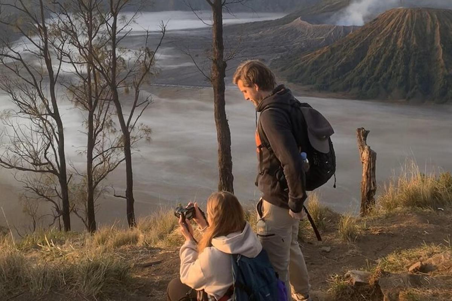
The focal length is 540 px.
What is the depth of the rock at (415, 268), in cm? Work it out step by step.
Opposite edges: (408, 272), (423, 263)
Physical size ~ 12.8 cm
Size in the image = sqrt((423 - 408)**2 + (272 - 263)**2) = 17 px
Distance = focal length * physical size / size in the image = 540 * 12.8 / 17 = 406.6 cm
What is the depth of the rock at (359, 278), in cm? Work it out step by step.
Opposite edges: (344, 275), (370, 275)
Physical size ~ 19.2 cm
Size in the image = 370 - 344 = 26 px
Distance = focal length * physical size / size in the image = 540 * 19.2 / 26 = 398.8 cm
